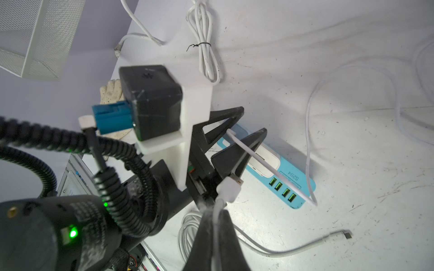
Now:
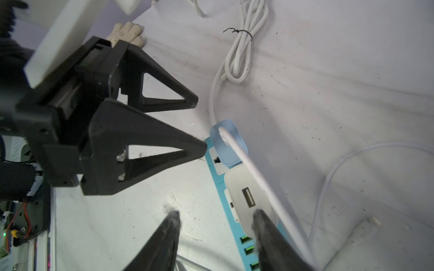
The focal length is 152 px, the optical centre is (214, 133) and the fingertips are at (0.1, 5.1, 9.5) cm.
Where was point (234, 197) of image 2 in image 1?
[252, 163]
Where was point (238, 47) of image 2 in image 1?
[204, 59]
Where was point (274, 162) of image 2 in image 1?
[269, 124]
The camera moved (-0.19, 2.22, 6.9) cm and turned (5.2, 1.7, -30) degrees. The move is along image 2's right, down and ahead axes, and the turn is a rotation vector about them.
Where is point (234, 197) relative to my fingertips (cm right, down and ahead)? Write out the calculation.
In image 1: (252, 163)
Lens distortion: small, but non-square pixels can throw off triangulation
Depth by eye ~ 12.8 cm
Right of the camera ~ 1.7 cm
Down from the camera ~ 5.0 cm
Offset = (right, down, depth) - fingertips = (1.7, 5.0, 12.8) - (0.1, 5.1, 9.5) = (1.6, -0.1, 3.3) cm
Would the fingertips close on that exact spot? no
